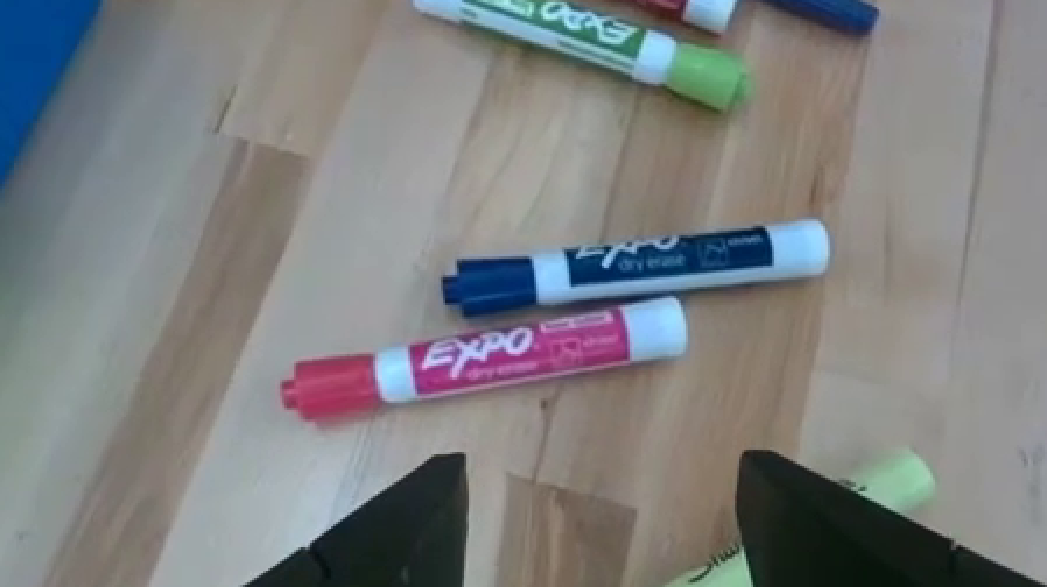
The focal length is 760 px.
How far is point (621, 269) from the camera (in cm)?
23.1
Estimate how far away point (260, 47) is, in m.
0.269
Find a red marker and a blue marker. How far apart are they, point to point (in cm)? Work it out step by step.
Red marker: pixel (486, 362), depth ≈ 22.2 cm
Blue marker: pixel (635, 264), depth ≈ 23.2 cm
Offset in the image plane ≈ 5.4 cm
Depth offset = 23.2 - 22.2 = 1.0 cm
Total distance = √(offset in the image plane² + depth offset²) = √(5.4² + 1.0²) = 5.5 cm
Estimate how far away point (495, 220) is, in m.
0.253
